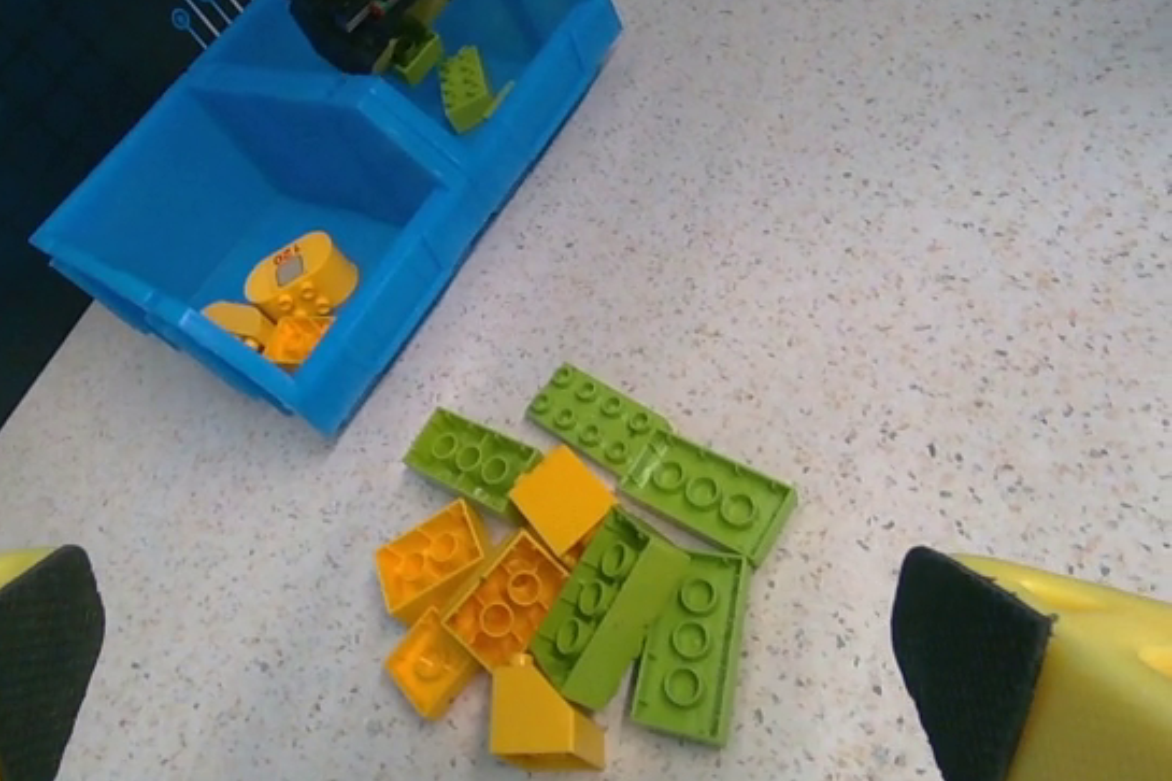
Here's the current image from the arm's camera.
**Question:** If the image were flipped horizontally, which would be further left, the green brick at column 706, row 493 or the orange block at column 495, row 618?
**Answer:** The green brick

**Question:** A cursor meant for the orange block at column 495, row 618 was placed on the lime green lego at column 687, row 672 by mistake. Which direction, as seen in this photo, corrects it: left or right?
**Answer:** Left

